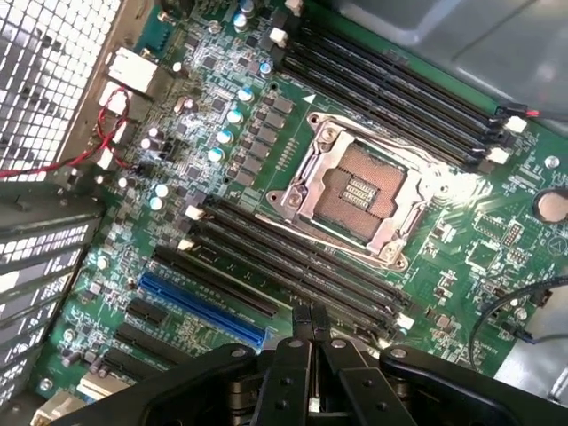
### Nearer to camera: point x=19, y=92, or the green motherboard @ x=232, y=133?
point x=19, y=92

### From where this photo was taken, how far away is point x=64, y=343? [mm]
243 mm

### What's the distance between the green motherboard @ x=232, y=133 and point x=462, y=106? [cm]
14 cm

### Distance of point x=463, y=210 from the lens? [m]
0.22 m

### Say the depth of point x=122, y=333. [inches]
9 in

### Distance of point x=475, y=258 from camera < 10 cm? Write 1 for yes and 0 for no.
0

